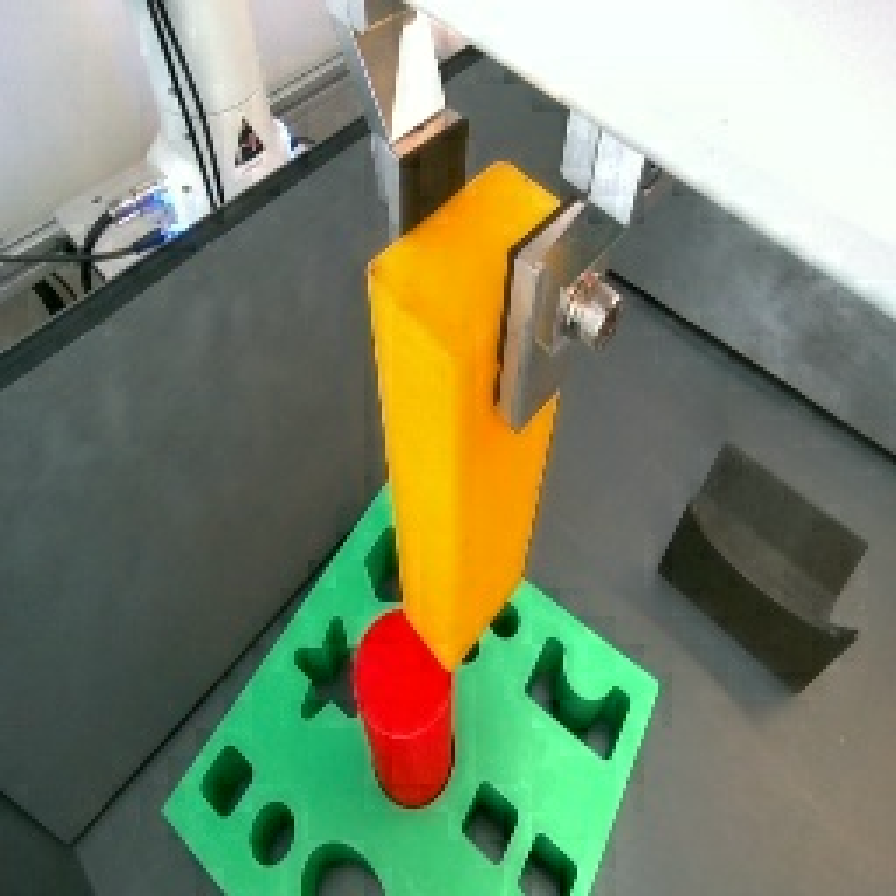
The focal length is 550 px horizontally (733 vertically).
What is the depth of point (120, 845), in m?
0.37
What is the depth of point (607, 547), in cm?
47.4
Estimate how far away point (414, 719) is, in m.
0.26
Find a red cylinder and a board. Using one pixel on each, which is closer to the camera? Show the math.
Red cylinder: at (407, 705), depth ≈ 26.0 cm
Board: at (561, 789), depth ≈ 33.6 cm
Comparison: 26.0 < 33.6
Closer to the camera: red cylinder
